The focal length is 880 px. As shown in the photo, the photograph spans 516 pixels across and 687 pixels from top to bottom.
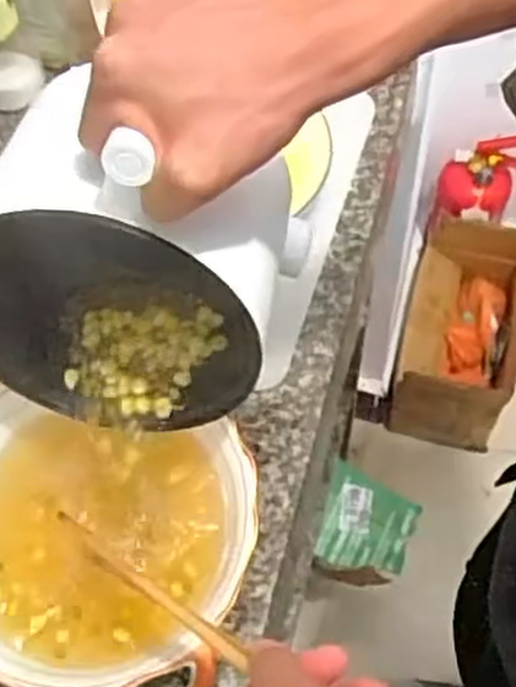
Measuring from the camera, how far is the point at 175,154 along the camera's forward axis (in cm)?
33.9

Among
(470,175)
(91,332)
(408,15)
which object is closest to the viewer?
(408,15)

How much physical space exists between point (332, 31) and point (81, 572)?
0.345m

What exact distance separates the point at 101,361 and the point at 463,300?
1.060 m

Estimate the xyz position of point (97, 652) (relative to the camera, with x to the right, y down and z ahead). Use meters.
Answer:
(-0.091, 0.175, 0.502)

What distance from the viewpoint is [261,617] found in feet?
1.808

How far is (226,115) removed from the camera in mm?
339

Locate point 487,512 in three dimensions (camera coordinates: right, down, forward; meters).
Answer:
(0.359, 0.265, 1.415)

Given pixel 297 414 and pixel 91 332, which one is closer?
pixel 91 332

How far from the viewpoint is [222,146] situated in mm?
341

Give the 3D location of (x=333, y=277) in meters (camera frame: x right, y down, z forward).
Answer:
(0.057, -0.050, 0.668)

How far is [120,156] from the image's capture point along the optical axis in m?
0.347

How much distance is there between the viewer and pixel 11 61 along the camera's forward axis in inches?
30.11

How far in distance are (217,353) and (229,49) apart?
0.210 meters

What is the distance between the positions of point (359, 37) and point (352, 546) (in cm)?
86.4

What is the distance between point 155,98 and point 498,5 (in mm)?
134

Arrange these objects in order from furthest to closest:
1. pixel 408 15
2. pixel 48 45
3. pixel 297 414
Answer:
1. pixel 48 45
2. pixel 297 414
3. pixel 408 15

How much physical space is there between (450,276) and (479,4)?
112.2 centimetres

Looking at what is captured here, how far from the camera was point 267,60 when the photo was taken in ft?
1.102

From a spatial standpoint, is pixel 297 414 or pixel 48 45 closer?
pixel 297 414

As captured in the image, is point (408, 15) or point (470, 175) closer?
point (408, 15)

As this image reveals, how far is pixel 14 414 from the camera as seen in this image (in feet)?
1.816

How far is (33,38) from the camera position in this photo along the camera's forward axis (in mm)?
761
